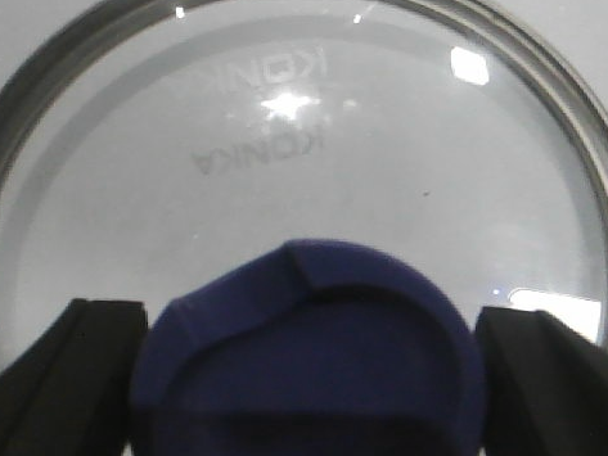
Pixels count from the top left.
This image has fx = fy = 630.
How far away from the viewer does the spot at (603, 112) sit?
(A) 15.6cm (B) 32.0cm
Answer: A
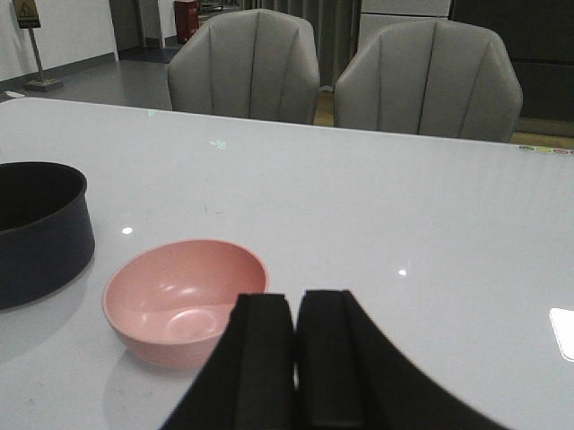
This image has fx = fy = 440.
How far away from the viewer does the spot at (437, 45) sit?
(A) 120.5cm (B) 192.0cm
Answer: A
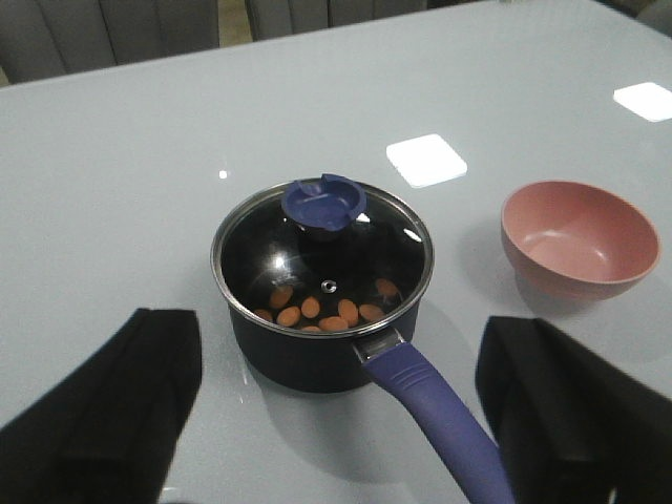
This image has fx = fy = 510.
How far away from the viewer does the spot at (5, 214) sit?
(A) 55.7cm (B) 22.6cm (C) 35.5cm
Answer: A
